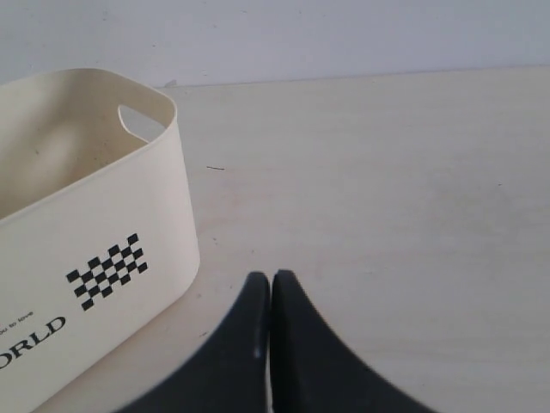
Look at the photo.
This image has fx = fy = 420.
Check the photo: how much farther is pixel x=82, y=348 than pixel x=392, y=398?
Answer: About 21.7 centimeters
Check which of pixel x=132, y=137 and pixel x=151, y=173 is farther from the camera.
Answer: Pixel x=132, y=137
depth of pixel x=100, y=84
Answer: About 33.0 centimeters
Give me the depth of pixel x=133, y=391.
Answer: About 28.0 centimeters
